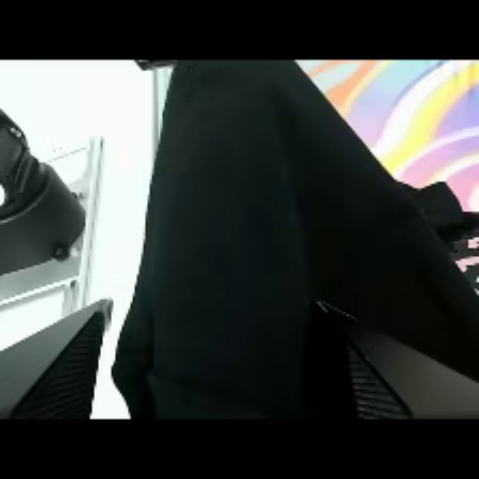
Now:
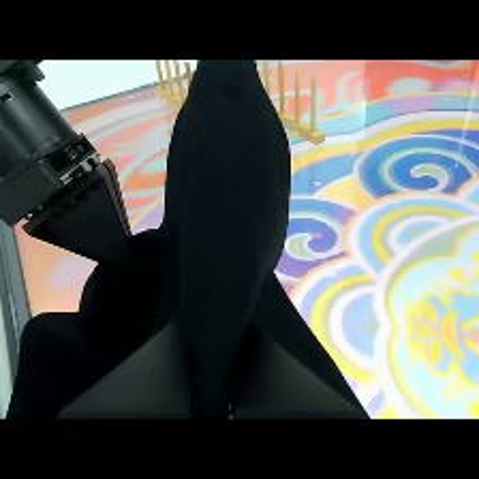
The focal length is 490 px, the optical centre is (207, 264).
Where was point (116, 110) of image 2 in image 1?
out of view
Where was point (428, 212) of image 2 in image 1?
out of view
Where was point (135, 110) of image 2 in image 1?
out of view
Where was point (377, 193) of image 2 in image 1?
out of view
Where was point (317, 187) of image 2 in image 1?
out of view
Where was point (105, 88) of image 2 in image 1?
out of view
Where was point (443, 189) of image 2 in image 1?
out of view
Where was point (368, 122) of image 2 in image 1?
out of view
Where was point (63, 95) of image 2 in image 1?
out of view
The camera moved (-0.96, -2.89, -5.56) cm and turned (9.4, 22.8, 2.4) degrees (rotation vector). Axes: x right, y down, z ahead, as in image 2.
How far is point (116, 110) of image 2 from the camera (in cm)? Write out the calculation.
Match in image 1: out of view, so can't triangulate
Depth by eye ≈ 96.2 cm
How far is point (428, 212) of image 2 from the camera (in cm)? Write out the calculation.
Match in image 1: out of view, so can't triangulate
Depth by eye ≈ 62.5 cm
